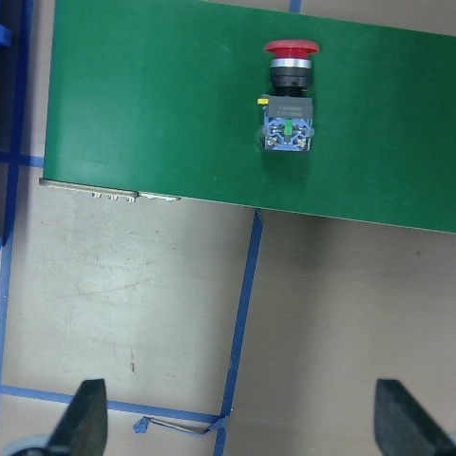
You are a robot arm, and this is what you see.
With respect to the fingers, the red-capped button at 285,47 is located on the right.
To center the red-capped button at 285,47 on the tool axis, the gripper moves 1.6 in right and 6.8 in up.
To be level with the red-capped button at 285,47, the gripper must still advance 7.3 in.
